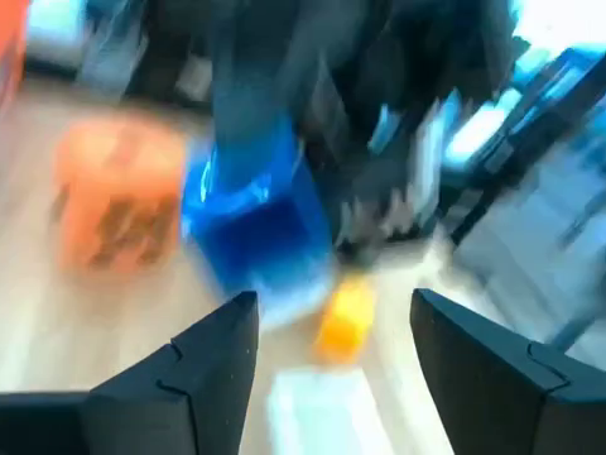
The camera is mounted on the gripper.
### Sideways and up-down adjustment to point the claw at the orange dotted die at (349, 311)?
Right by 2.7 centimetres / down by 9.5 centimetres

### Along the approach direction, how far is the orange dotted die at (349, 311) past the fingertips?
15.4 centimetres

